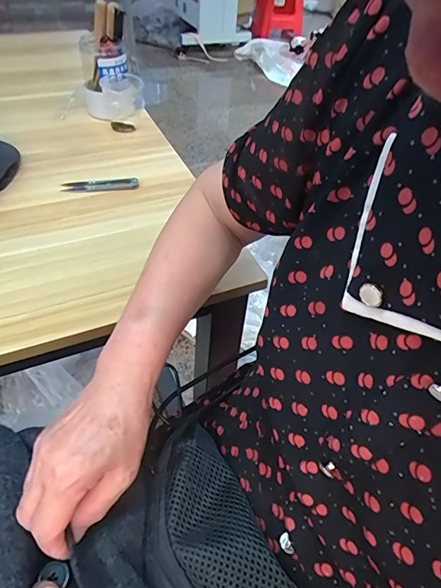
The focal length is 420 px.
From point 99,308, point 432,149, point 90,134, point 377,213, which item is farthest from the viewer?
point 90,134

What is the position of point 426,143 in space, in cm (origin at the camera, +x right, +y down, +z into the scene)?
(8.8, -6.4, 17.7)

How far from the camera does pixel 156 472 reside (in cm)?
33.1

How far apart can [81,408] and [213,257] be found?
16.1 centimetres

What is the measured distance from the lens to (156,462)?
0.337 metres

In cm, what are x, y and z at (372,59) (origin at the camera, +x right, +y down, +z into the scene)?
(7.4, -11.4, 20.2)

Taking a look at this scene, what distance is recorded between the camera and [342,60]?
8.26 inches

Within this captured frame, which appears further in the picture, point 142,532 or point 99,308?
point 99,308

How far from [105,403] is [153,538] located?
0.100m

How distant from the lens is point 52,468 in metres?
0.261

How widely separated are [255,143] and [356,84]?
105 mm

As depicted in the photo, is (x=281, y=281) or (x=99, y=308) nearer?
(x=281, y=281)

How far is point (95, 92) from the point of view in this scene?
68.2 centimetres

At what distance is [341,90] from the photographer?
0.216 m

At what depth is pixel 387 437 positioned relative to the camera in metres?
0.202

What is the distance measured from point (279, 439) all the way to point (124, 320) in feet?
0.479

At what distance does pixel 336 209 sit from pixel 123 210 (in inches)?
14.59

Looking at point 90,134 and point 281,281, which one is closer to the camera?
point 281,281

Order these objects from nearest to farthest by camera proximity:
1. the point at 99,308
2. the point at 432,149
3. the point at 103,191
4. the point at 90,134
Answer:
the point at 432,149 < the point at 99,308 < the point at 103,191 < the point at 90,134

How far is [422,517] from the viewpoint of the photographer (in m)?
0.192

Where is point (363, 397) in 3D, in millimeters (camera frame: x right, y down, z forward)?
(74, 54, 216)

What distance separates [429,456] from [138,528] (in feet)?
0.695

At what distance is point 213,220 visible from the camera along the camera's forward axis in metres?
0.362
